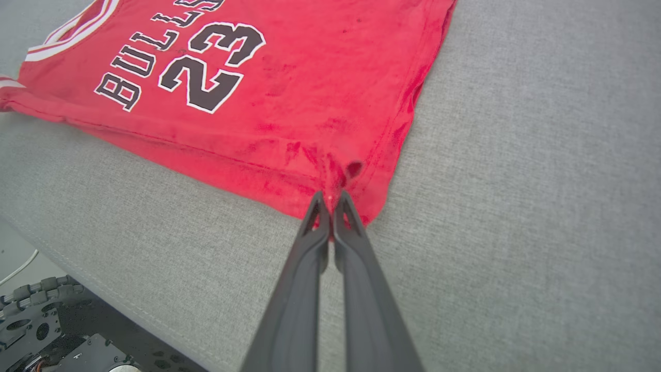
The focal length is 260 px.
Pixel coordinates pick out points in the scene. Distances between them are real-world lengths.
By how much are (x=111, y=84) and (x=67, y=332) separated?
16.03 inches

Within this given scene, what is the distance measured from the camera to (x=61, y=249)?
19.9 cm

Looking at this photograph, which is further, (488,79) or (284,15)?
(284,15)

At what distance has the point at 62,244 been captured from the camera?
200 millimetres

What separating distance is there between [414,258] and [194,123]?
0.192m

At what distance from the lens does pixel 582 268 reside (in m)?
0.138

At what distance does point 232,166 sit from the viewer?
0.184 metres

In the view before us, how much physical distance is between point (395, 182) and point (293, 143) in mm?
74

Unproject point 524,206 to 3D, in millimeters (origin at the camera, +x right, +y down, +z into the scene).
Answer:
(122, 15, 153)

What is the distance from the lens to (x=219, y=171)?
0.188m

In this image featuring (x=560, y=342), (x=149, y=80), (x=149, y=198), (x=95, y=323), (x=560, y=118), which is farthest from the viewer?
(x=95, y=323)

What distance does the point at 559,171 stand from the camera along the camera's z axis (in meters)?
0.158

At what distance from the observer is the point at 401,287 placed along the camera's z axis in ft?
0.490

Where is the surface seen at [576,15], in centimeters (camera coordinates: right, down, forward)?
(22.4, -15.0, 21.2)

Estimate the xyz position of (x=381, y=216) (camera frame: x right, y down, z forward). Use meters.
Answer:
(0.034, 0.022, 0.163)

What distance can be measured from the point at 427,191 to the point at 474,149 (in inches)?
1.80

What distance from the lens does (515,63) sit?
19.3cm

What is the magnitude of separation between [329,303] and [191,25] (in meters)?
0.292

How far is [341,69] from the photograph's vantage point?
0.206 meters

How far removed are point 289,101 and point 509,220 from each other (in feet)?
0.569

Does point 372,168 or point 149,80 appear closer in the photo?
point 372,168

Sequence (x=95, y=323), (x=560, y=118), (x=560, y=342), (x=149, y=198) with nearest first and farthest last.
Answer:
1. (x=560, y=342)
2. (x=560, y=118)
3. (x=149, y=198)
4. (x=95, y=323)

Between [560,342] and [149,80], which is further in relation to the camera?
[149,80]
